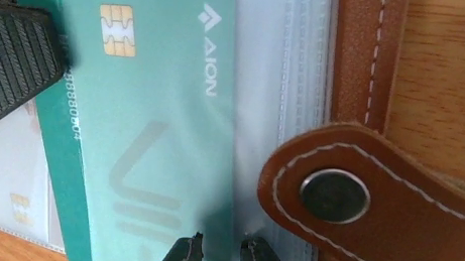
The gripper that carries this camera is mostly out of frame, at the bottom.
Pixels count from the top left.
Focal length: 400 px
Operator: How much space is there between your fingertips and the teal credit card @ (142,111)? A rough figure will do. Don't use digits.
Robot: forty millimetres
